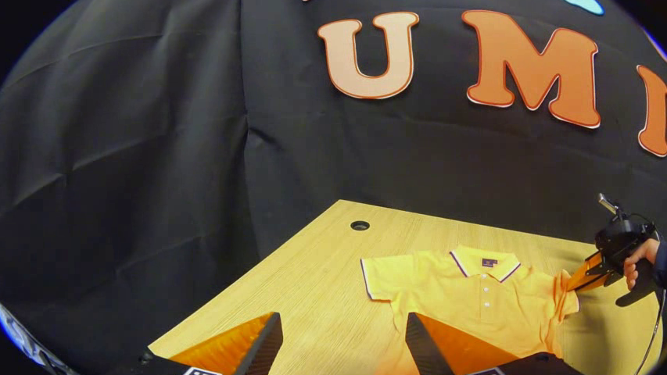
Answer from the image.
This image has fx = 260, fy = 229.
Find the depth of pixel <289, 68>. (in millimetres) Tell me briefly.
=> Pixel <289, 68> lies at roughly 731 mm from the camera.
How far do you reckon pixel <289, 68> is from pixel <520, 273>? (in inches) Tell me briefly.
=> The estimated distance from pixel <520, 273> to pixel <289, 68> is 36.3 in.
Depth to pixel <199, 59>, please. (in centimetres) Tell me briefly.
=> The distance from the camera to pixel <199, 59> is 65.1 cm.
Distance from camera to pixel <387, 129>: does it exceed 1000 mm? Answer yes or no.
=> No.
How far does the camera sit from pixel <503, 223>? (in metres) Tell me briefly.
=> The depth of pixel <503, 223> is 0.594 m.
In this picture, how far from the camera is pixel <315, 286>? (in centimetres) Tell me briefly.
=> The distance between the lens and pixel <315, 286> is 46.3 cm.
